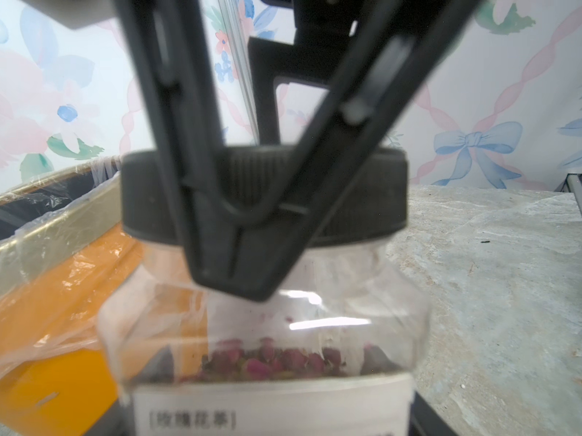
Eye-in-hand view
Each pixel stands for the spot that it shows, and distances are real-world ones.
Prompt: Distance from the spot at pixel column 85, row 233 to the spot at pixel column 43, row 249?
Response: About 2.4 centimeters

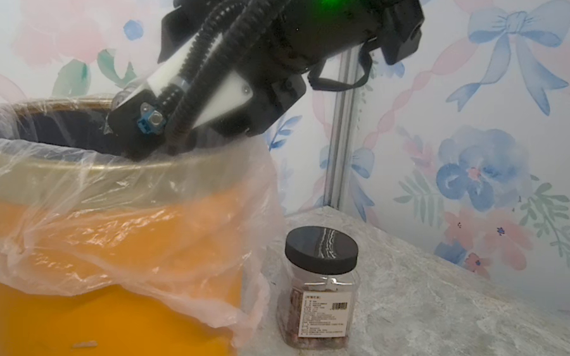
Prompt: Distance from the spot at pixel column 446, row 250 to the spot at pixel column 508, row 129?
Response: About 22.7 centimeters

